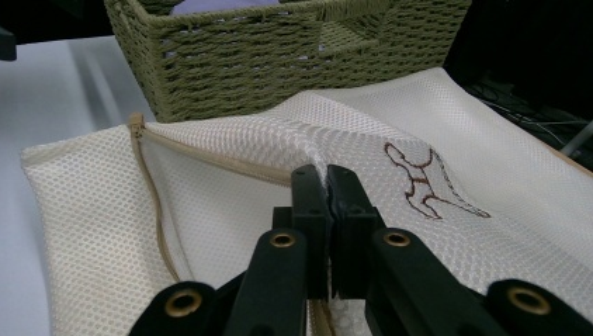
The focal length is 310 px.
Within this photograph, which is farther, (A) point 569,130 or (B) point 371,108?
(A) point 569,130

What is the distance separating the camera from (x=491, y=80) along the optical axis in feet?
4.94

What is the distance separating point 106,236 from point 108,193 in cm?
3.3

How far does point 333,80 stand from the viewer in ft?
1.06

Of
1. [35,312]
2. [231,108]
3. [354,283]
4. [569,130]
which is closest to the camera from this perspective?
[354,283]

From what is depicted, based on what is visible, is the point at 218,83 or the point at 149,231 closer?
the point at 149,231

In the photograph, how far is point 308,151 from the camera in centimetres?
13.3

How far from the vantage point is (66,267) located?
19.5 centimetres

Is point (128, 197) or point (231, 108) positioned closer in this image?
point (128, 197)

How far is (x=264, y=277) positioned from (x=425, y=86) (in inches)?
14.46

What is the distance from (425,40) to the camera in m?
0.35

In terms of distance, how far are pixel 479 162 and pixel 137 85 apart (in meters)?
0.38

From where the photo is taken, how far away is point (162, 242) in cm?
20.4

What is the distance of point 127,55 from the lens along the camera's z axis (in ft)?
1.13

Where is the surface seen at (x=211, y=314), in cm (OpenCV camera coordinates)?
(-1.5, 2.6, 5.4)

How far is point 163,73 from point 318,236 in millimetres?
204

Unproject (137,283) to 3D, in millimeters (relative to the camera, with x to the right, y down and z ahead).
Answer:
(-100, 72, 190)

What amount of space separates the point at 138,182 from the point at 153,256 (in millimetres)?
59

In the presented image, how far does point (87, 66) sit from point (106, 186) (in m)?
0.20

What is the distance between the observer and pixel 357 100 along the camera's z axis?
33.7 cm

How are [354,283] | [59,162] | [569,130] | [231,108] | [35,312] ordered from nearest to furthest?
1. [354,283]
2. [35,312]
3. [59,162]
4. [231,108]
5. [569,130]

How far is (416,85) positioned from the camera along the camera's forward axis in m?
0.37

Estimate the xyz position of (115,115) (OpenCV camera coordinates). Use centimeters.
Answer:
(-17.9, -5.2, 30.1)
